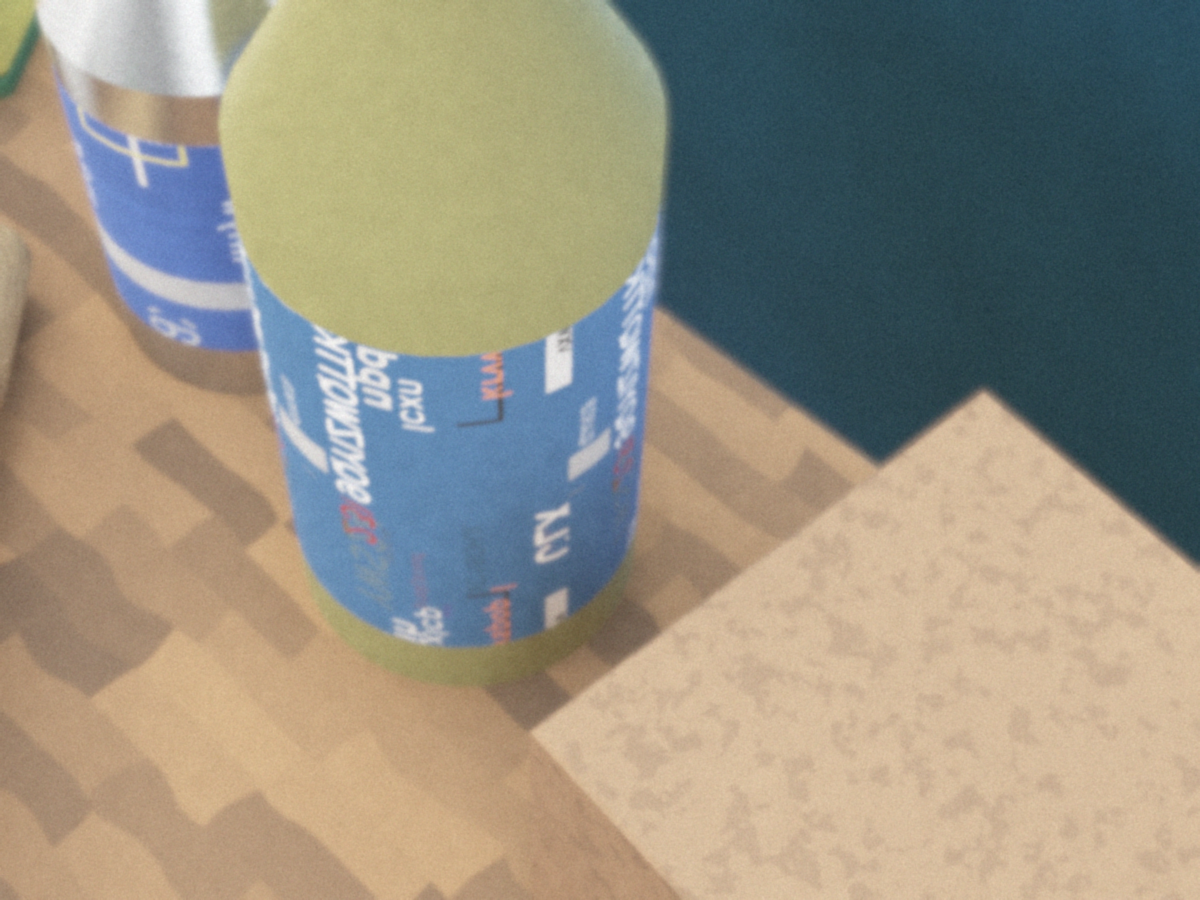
How far does the camera sit from the spot at pixel 266,425?

385 mm

How far from the camera would you say the spot at pixel 178,288 is?

363 mm

What's the z-distance of the spot at pixel 1056,682 from the camera?

274 mm

Checking: how far is the spot at pixel 575,329 from my camera right now?

276 mm

Need depth of the spot at pixel 663,215 from the camera.

1011 mm

Depth reading at the spot at pixel 985,462?

295 mm

Let me check the distance from the spot at pixel 1056,682 to the spot at pixel 266,425.

178 mm

How much distance separates the camera from the spot at pixel 446,216?

253 mm

